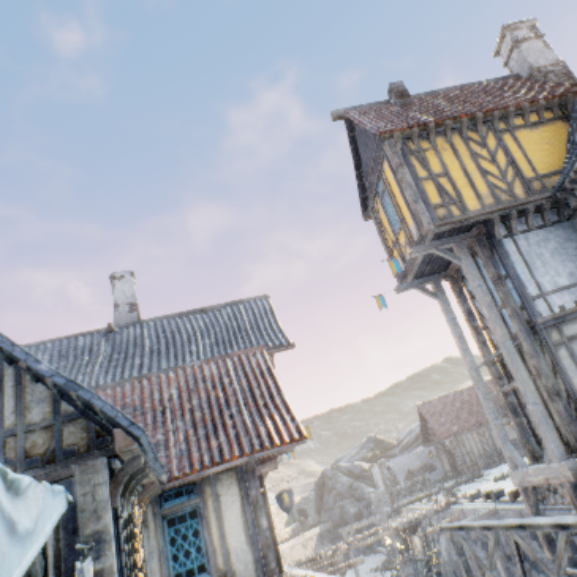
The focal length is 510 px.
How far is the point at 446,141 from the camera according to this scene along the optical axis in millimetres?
13553

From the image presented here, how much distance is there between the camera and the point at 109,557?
6897mm

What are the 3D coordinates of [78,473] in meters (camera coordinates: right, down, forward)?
(-2.54, 2.21, 7.20)

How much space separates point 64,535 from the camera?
6897 mm

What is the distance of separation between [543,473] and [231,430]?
7426 millimetres

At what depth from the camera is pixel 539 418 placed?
1160 centimetres

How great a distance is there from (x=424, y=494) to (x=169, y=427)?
30428 millimetres

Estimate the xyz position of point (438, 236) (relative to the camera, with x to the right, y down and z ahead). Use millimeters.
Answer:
(4066, -1441, 13120)

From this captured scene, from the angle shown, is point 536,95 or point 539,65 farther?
point 539,65

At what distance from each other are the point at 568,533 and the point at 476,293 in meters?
8.44

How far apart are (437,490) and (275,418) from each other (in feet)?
95.6

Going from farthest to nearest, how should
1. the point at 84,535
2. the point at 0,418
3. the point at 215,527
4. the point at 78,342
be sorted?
the point at 78,342
the point at 215,527
the point at 0,418
the point at 84,535

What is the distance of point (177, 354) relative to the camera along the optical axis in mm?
19043

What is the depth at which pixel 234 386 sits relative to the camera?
1415cm

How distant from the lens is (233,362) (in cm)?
1511

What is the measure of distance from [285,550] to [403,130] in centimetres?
3797

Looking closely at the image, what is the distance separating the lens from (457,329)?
49.9 ft

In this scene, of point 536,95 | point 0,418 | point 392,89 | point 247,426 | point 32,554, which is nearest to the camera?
point 32,554

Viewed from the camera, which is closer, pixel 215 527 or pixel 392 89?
pixel 215 527

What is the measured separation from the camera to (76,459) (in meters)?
7.45

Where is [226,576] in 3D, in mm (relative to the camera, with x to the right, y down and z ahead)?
(-1108, 5637, 11524)

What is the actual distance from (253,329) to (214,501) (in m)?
8.66
